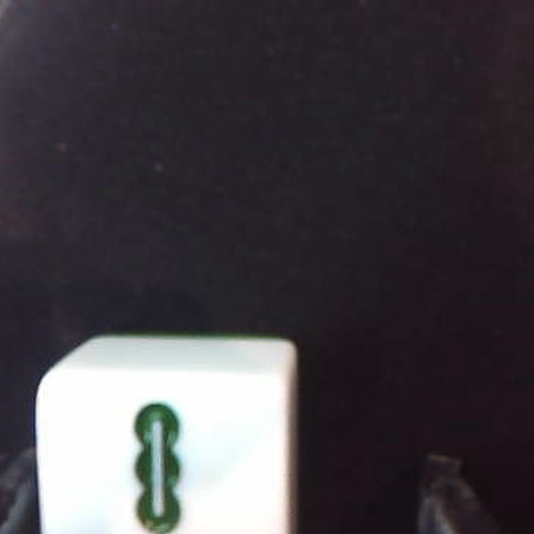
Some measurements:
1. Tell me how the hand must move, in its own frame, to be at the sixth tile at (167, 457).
left 0.7 centimetres, up 1.1 centimetres and back 0.4 centimetres
